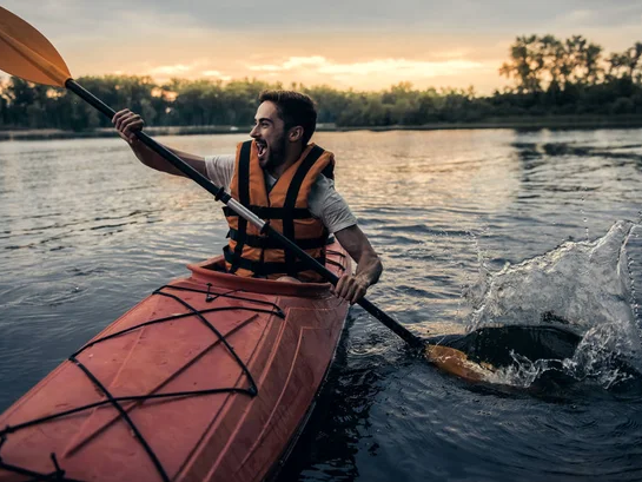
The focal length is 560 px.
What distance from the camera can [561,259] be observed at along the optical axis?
5.91 metres

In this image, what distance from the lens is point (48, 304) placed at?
6279 millimetres

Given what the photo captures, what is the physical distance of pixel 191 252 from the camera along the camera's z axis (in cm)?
882

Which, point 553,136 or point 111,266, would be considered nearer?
point 111,266

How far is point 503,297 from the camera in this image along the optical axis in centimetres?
568

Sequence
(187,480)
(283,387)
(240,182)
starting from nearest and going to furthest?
(187,480)
(283,387)
(240,182)

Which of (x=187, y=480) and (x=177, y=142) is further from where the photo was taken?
(x=177, y=142)

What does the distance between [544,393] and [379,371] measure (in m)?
1.26

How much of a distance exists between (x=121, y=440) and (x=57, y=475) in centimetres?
30

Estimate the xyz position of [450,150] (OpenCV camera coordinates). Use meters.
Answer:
(7.64, -5.35, 32.82)

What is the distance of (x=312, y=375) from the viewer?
363 centimetres

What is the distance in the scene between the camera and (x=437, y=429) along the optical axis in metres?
3.73

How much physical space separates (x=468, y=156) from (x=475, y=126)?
53957mm

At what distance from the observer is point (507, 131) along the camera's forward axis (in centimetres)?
6204

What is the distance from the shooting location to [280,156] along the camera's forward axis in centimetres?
402

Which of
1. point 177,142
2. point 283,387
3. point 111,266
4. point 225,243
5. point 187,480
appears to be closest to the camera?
point 187,480

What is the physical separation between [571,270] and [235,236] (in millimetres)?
3607

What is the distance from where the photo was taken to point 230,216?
4.12 m

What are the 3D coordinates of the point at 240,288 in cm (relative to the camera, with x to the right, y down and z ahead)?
(-55, 32, 381)

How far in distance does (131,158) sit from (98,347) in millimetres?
29739

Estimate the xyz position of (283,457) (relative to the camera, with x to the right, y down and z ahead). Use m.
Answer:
(-0.21, 1.21, 3.09)

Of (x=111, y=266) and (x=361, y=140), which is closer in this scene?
(x=111, y=266)

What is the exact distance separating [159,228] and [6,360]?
601 cm
